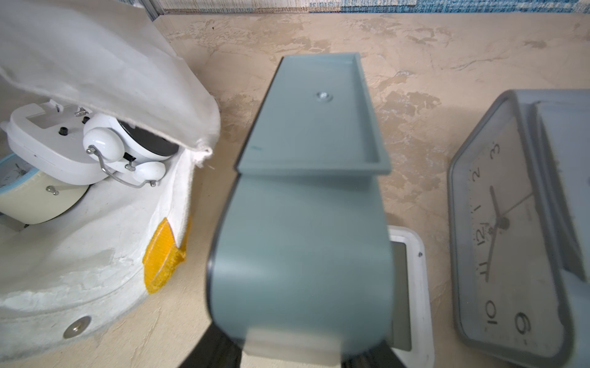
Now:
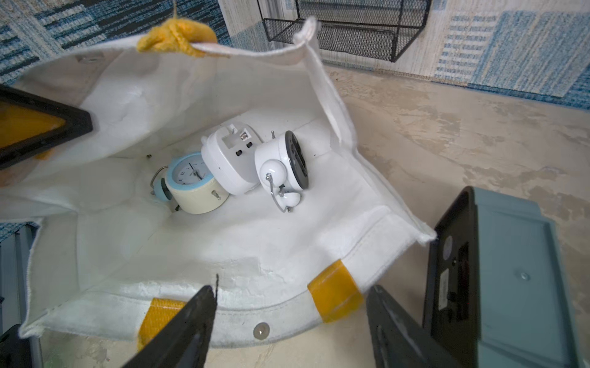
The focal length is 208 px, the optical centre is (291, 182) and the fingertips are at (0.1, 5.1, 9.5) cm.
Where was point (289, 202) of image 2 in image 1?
[146, 175]
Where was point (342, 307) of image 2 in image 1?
[162, 269]
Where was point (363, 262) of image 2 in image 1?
[178, 211]
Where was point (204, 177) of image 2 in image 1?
[27, 172]
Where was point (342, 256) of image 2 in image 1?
[168, 212]
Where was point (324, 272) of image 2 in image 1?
[153, 237]
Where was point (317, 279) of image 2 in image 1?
[148, 248]
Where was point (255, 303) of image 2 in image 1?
[86, 297]
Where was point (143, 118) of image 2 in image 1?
out of view
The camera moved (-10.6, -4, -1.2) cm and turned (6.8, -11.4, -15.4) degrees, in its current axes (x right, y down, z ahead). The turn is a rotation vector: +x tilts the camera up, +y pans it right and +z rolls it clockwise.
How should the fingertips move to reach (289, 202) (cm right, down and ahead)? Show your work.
Match in image 1: (146, 175)
Lens distortion: small
Without the rotation = (146, 175) rotated by (-6.8, 11.4, 15.4) degrees = (204, 170)
Shift in x = 204 - 289 = -85 px
Pixels from centre = 204 - 291 = -87 px
Depth = (focal length * move right - pixels from centre * move ahead) / shift = (208 * (-10.6) - (-87) * (-1.2)) / (-85) = (-2204.8 - 104.4) / (-85) = -2309.2 / (-85) = 27.2 cm
Right of the camera = (x - centre x) * depth / focal length = (289 - 291) * 27.2 / 208 = -0.3 cm
Down from the camera = (y - centre y) * depth / focal length = (202 - 182) * 27.2 / 208 = 2.6 cm
From the fingertips = (right, down, depth) - fingertips = (-0.3, 2.6, 27.2) - (0.1, 5.1, 9.5) = (-0.4, -2.5, 17.7) cm
Between the fingers? no
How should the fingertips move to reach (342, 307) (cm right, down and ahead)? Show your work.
Match in image 1: (162, 269)
Lens distortion: small
Without the rotation = (162, 269) rotated by (-6.8, 11.4, 15.4) degrees = (189, 257)
Shift in x = 189 - 342 = -153 px
Pixels from centre = 189 - 291 = -102 px
Depth = (focal length * move right - pixels from centre * move ahead) / shift = (208 * (-10.6) - (-102) * (-1.2)) / (-153) = (-2204.8 - 122.4) / (-153) = -2327.2 / (-153) = 15.2 cm
Right of the camera ≈ 3.7 cm
Down from the camera ≈ 8.6 cm
From the fingertips = (right, down, depth) - fingertips = (3.7, 8.6, 15.2) - (0.1, 5.1, 9.5) = (3.6, 3.5, 5.7) cm
Between the fingers? no
